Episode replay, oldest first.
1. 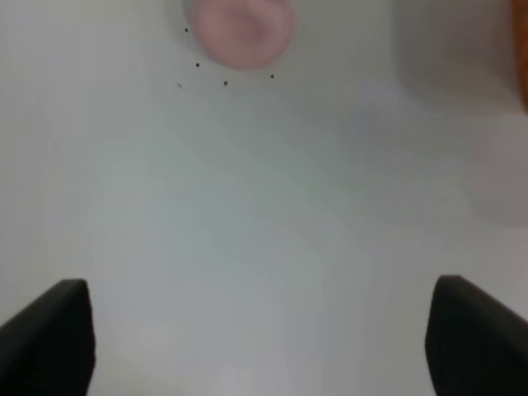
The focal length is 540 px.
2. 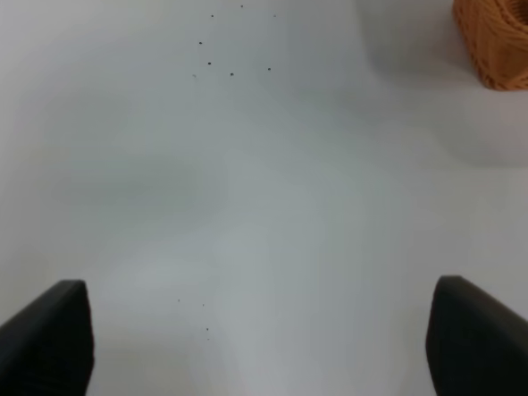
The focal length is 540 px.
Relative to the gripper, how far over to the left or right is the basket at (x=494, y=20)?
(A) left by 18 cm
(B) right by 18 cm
(B) right by 18 cm
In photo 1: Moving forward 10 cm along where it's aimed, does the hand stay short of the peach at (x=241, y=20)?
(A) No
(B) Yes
(B) Yes
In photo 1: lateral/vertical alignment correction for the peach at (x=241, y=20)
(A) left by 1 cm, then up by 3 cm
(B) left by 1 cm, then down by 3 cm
(A) left by 1 cm, then up by 3 cm
